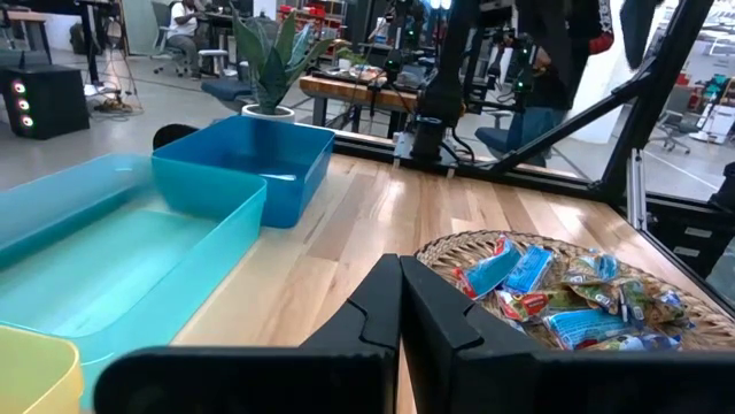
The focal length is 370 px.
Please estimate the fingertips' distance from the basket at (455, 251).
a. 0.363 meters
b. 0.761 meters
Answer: a.
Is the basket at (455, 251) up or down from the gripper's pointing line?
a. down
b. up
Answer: a.
